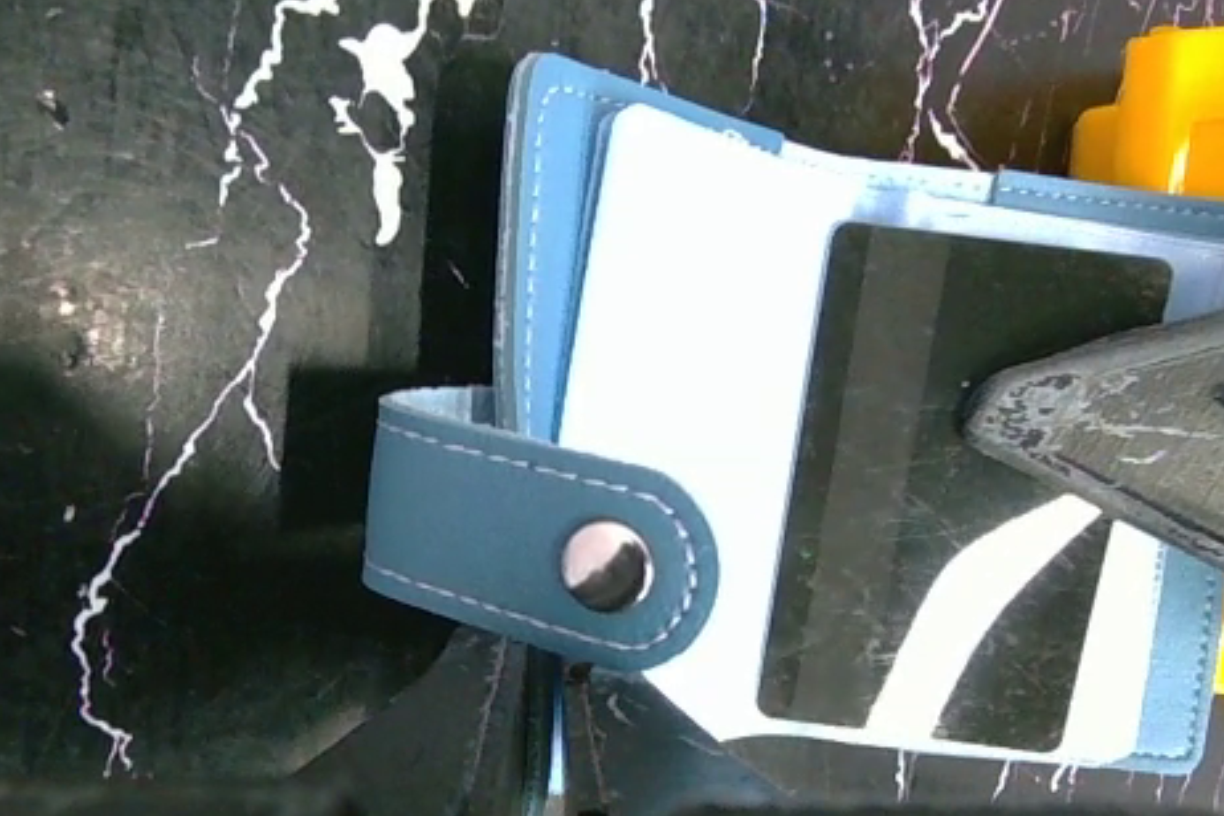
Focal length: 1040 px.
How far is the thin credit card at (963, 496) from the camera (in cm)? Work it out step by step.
Actual size ≈ 8.2 cm
Edges: (928, 727), (1002, 242)
Apparent size = √((1002 − 928)² + (727 − 242)²) = 491 px
Depth = focal length × actual size ÷ apparent size = 1040 × 8.2 ÷ 491 = 17.4 cm
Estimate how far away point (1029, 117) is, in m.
0.20
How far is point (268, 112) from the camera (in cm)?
12.2
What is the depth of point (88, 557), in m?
0.12
